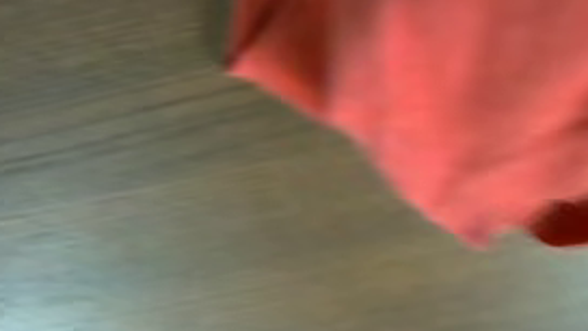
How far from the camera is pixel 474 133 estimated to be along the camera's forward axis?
7.52 inches

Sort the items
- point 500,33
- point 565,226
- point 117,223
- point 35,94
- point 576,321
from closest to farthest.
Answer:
point 500,33 → point 565,226 → point 35,94 → point 117,223 → point 576,321

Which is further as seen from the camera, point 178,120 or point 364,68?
point 178,120

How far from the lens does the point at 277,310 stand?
0.290 metres

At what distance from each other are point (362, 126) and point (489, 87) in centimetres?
3.8

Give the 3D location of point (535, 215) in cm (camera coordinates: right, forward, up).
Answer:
(7.8, 21.9, -1.6)

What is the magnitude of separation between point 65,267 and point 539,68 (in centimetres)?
19.1

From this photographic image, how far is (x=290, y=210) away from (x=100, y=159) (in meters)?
0.069

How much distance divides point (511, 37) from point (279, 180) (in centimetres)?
11.3

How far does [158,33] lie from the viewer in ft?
0.782

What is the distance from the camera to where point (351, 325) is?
0.293 metres

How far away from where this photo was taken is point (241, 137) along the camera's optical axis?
0.255 meters

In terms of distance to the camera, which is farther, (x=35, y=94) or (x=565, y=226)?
(x=35, y=94)

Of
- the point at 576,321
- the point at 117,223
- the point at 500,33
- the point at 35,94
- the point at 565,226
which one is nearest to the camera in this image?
the point at 500,33

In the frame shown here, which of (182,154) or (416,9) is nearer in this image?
(416,9)

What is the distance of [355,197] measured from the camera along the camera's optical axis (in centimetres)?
26.5

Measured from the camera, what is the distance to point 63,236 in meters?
0.274

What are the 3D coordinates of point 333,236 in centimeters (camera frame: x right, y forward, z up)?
(1.6, 27.3, -2.8)

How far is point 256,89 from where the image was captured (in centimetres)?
24.7

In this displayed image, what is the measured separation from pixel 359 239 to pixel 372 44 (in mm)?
109

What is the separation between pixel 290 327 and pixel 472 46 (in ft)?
0.520

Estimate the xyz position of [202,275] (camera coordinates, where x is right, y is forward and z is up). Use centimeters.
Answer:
(-3.4, 28.2, -4.3)

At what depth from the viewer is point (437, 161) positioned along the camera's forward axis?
0.200 meters
